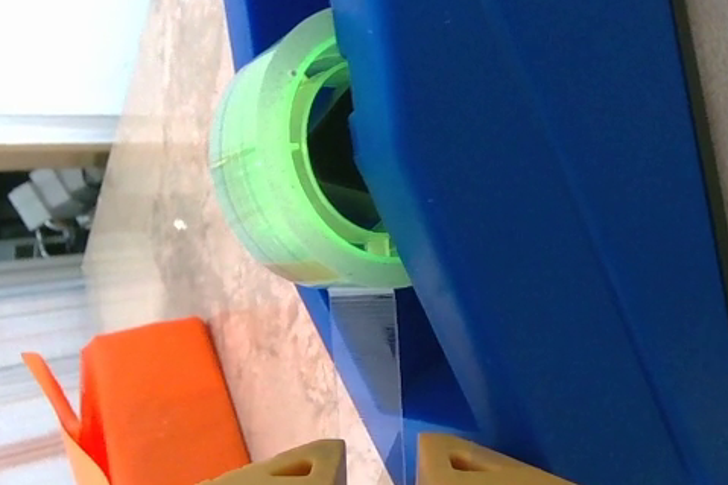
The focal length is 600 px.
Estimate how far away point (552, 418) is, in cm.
8.2
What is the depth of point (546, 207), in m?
0.083
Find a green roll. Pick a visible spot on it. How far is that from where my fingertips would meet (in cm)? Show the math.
Where the fingertips would meet: at (392, 475), depth ≈ 9.4 cm
Green roll: at (284, 175), depth ≈ 8.2 cm
Ahead = object depth − fingertip depth = 8.2 − 9.4 = -1.2 cm
Right of the fingertips ≈ -1.5 cm
Down from the fingertips ≈ -4.6 cm
Total distance = √(ahead² + right² + down²) = √((-1.2)² + (-1.5)² + (-4.6)²) = 5.0 cm
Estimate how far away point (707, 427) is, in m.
0.094
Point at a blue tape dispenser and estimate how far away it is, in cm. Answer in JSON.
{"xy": [550, 190], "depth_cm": 8.3}
